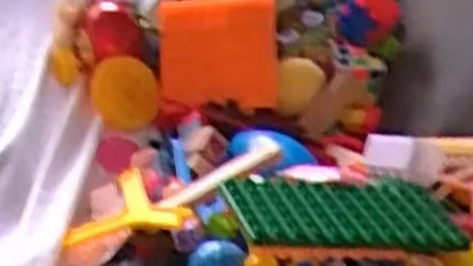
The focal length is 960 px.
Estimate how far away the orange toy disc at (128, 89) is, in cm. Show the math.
Opposite edges: (124, 56), (124, 132)
Real span ≈ 8.5 cm
Apparent span = 132 − 56 = 76 px
Distance from the camera = focal length × real span ÷ apparent span = 960 × 8.5 ÷ 76 = 107.4 cm
